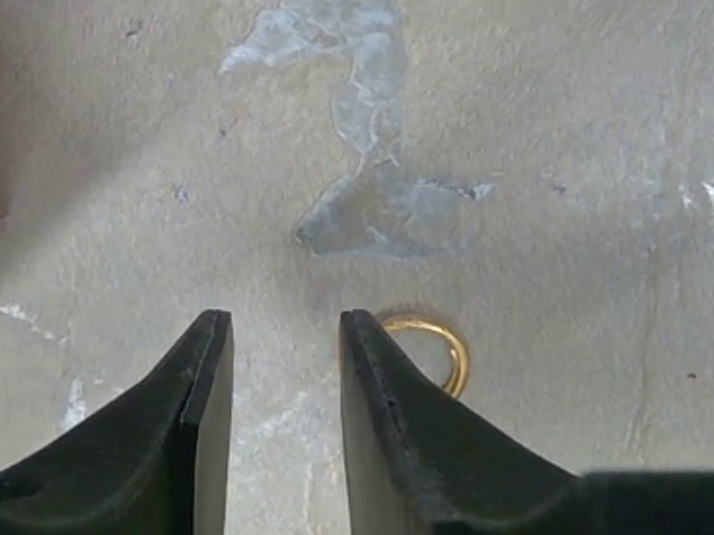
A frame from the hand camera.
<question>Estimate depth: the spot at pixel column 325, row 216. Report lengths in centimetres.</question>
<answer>16.4 cm</answer>
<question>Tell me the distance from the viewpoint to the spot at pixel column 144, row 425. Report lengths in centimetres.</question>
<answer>9.1 cm</answer>
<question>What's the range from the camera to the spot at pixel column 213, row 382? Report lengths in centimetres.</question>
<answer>11.1 cm</answer>
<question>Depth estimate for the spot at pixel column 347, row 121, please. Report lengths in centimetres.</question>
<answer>15.8 cm</answer>
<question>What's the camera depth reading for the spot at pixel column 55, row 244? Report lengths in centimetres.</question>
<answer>16.9 cm</answer>
